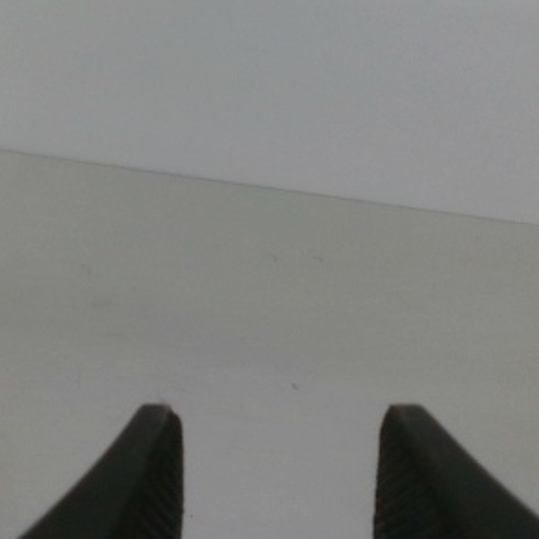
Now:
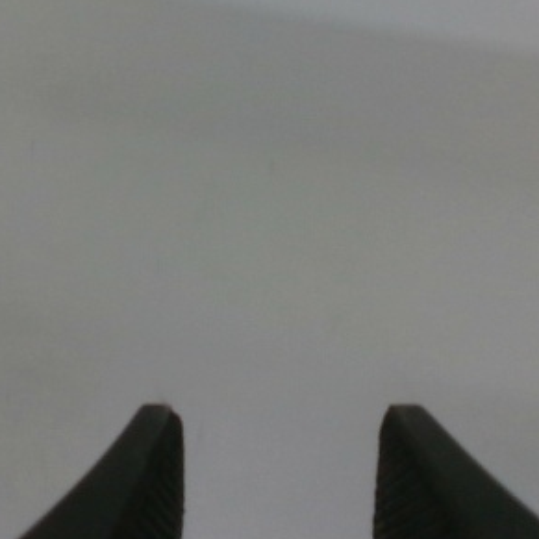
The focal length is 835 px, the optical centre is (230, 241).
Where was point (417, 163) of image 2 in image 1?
[442, 384]
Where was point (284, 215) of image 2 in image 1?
[319, 455]
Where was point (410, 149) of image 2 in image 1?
[435, 366]
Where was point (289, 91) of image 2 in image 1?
[322, 301]
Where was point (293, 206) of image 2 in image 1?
[327, 442]
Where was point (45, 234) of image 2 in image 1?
hidden
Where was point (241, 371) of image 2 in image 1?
out of view
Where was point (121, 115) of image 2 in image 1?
[168, 341]
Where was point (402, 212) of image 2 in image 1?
hidden
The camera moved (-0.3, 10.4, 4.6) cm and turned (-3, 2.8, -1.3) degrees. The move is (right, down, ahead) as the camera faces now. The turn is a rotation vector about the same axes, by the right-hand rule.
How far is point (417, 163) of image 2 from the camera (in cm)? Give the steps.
Same point in image 1: (442, 384)
Lens distortion: small
Corrected for the turn = (442, 384) rotated by (3, -2.8, 1.3) degrees = (395, 342)
Shift in y = 342 - 163 = 179 px
Pixels from centre = 342 - 241 = 101 px
Depth = (focal length * move down - pixels from centre * move ahead) / shift = (835 * 10.4 - 101 * 4.6) / 179 = (8684 - 464.6) / 179 = 8219.4 / 179 = 45.9 cm
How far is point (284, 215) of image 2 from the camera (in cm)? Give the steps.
Same point in image 1: (319, 455)
Lens distortion: small
Corrected for the turn = (319, 455) rotated by (3, -2.8, 1.3) degrees = (273, 410)
Shift in y = 410 - 215 = 195 px
Pixels from centre = 410 - 241 = 169 px
Depth = (focal length * move down - pixels from centre * move ahead) / shift = (835 * 10.4 - 169 * 4.6) / 195 = (8684 - 777.4) / 195 = 7906.6 / 195 = 40.5 cm
